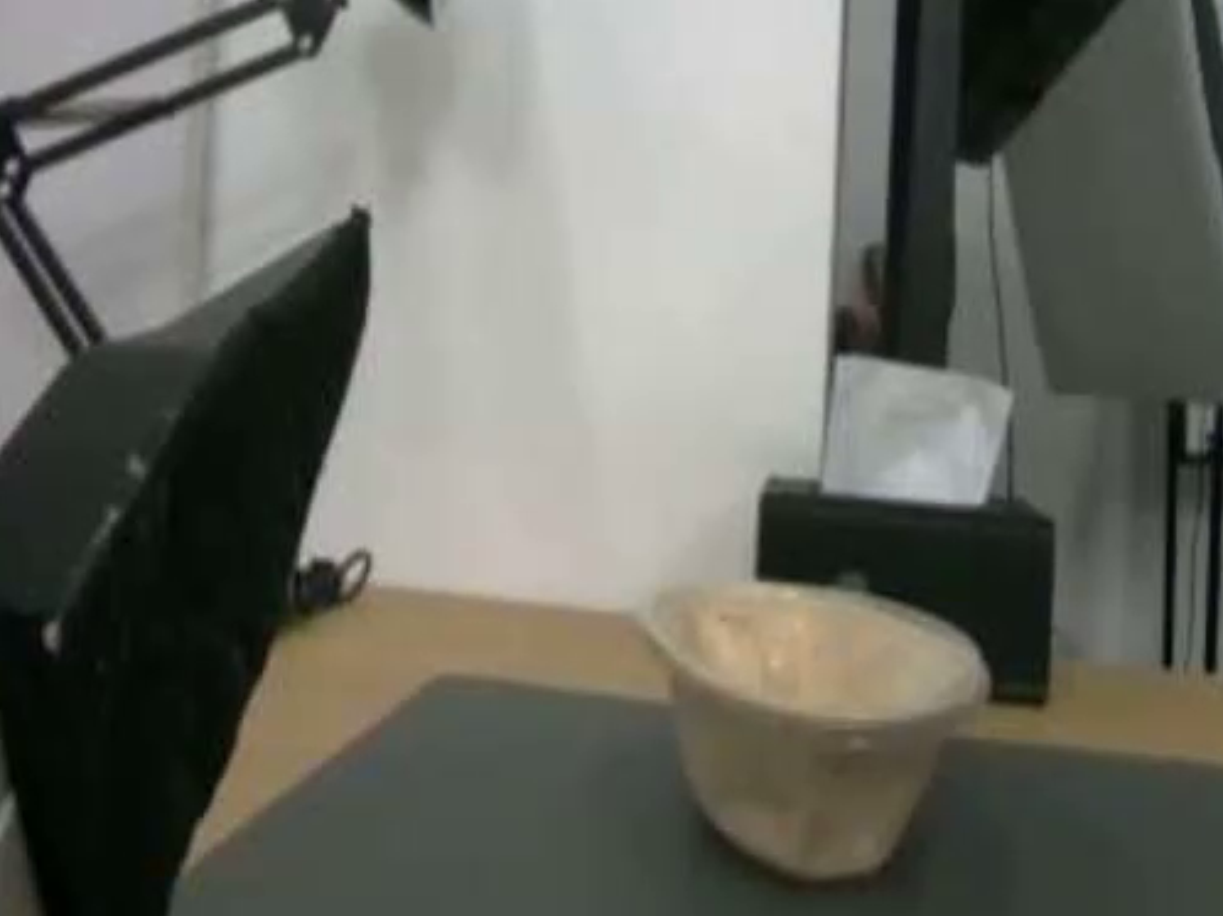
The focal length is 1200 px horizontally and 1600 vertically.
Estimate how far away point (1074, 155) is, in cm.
204.8
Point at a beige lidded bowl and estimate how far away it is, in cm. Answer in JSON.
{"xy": [814, 718], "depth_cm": 46.5}
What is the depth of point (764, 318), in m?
0.973
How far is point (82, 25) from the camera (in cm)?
100.5
